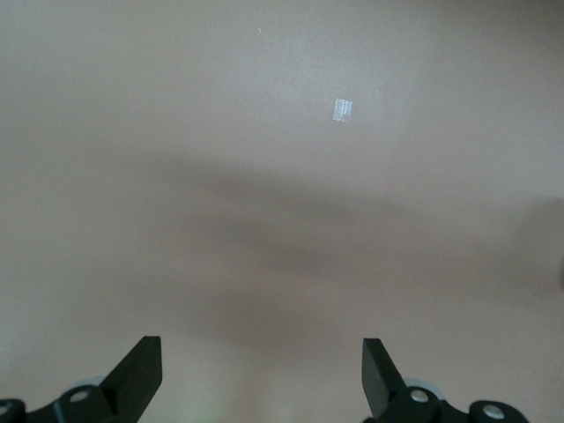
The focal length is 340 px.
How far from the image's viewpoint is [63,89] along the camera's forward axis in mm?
508

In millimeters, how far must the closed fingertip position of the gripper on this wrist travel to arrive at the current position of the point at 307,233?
398

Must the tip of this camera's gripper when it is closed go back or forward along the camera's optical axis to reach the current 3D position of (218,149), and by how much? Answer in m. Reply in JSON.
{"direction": "forward", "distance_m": 0.361}

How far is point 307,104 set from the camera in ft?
1.654

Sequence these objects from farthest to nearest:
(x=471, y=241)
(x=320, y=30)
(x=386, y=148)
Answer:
(x=471, y=241) → (x=386, y=148) → (x=320, y=30)

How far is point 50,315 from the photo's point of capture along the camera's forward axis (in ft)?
2.013

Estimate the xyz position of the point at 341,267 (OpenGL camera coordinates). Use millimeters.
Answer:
(95, -87, -572)

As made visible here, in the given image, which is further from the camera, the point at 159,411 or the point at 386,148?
the point at 159,411

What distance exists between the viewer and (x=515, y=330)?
594 mm

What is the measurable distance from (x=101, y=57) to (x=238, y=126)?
22.1cm

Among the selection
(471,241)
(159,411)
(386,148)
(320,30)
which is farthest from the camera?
(159,411)

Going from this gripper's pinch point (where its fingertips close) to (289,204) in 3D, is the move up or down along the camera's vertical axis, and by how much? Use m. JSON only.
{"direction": "up", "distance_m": 0.079}

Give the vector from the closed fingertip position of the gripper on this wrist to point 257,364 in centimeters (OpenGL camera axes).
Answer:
(-4.0, -21.3, -46.5)

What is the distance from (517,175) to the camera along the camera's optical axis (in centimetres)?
52.3

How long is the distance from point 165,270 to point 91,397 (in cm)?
50.3

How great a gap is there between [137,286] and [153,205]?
0.500 ft

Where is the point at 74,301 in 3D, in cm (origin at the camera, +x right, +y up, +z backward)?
(-37.6, -15.5, -60.5)

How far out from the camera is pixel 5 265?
1.933ft

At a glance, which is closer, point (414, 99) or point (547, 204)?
point (414, 99)

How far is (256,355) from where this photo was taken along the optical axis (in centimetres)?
62.4

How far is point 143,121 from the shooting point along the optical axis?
51.7cm

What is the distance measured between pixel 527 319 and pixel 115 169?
2.418 ft

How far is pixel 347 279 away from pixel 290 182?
192 millimetres

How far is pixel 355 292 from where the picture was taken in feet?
1.914

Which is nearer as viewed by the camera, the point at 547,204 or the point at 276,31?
the point at 276,31

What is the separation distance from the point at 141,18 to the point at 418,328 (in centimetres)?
65.8

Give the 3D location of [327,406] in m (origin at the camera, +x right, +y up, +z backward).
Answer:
(0.082, -0.367, -0.650)
